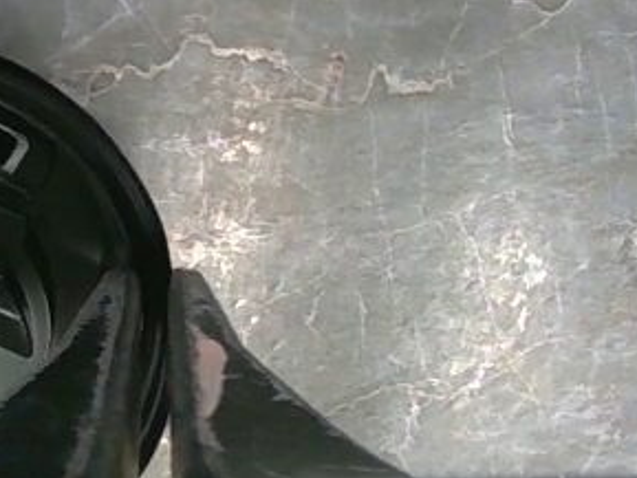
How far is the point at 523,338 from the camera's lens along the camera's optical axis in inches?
8.12

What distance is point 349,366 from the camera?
0.637 ft

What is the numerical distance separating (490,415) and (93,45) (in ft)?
0.382

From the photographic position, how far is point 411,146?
17.8 centimetres

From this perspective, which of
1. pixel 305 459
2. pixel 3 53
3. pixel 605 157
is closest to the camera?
pixel 305 459

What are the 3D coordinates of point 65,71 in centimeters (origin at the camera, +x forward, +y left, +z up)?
(15.0, 4.1, 2.7)

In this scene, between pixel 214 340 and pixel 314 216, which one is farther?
pixel 314 216

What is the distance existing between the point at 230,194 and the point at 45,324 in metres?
0.040

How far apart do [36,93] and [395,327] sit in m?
0.088

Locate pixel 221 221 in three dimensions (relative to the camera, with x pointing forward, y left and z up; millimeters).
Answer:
(171, 18, 3)

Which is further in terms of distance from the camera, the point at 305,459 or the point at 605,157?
the point at 605,157

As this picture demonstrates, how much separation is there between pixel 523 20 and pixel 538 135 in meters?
0.023

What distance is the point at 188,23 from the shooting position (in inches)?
6.07

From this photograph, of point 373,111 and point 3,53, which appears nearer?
point 3,53

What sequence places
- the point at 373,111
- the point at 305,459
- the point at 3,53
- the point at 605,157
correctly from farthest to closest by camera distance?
the point at 605,157 > the point at 373,111 > the point at 3,53 > the point at 305,459

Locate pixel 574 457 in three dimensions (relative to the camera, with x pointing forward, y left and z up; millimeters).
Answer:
(225, -55, -48)

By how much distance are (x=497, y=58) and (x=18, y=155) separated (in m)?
0.088

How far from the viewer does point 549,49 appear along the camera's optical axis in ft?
0.592

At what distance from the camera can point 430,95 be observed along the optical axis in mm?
175

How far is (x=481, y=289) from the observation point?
19.7cm

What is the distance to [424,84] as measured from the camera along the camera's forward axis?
17.4 cm

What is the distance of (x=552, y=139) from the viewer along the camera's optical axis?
188 mm

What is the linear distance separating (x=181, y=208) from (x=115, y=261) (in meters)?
0.022
